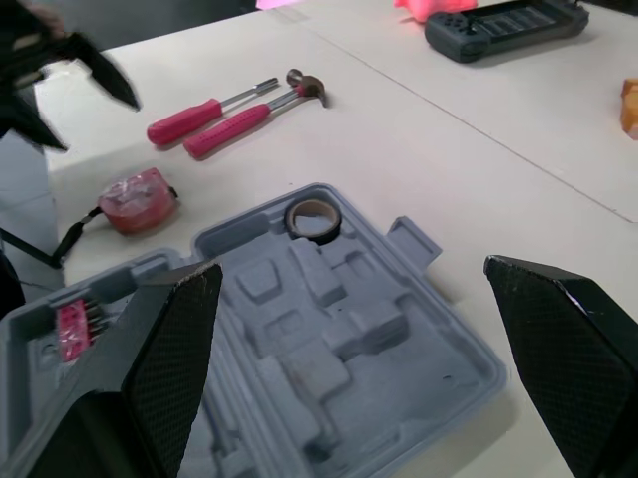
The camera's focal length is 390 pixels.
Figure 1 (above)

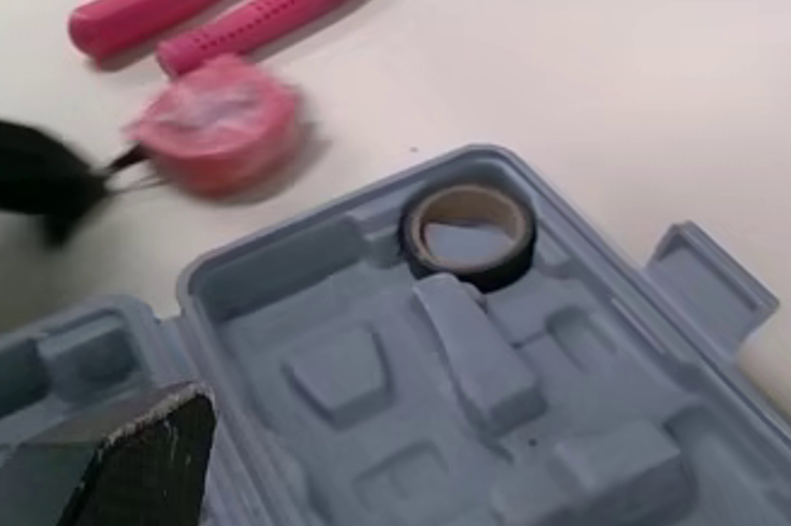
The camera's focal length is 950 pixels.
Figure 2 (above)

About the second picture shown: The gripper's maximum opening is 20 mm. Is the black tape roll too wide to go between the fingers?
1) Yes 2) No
1
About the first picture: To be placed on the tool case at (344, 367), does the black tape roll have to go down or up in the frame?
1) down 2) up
1
